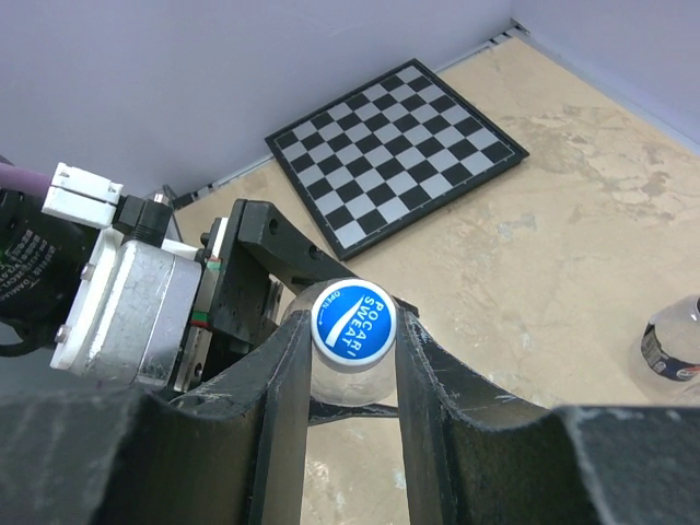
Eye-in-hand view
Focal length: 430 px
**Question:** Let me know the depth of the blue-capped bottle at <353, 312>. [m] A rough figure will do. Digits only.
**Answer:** 0.14

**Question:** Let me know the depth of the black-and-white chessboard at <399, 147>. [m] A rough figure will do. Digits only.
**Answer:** 0.68

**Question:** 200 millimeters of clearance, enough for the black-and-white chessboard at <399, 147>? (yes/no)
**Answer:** no

